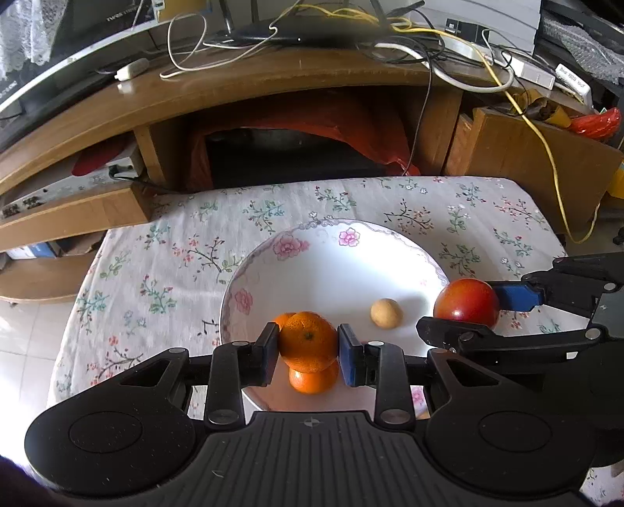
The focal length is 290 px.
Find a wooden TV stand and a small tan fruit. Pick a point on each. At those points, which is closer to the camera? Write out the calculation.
Wooden TV stand: at (272, 90), depth: about 24.6 cm
Small tan fruit: at (385, 313), depth: about 20.8 cm
Compare the depths: 20.8 < 24.6
Closer: small tan fruit
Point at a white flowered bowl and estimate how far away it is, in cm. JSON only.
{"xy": [339, 238], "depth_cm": 25.5}
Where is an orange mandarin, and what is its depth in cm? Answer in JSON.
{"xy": [307, 340], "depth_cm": 13.2}
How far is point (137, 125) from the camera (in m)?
0.227
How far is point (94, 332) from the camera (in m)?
0.212
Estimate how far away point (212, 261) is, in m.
0.270
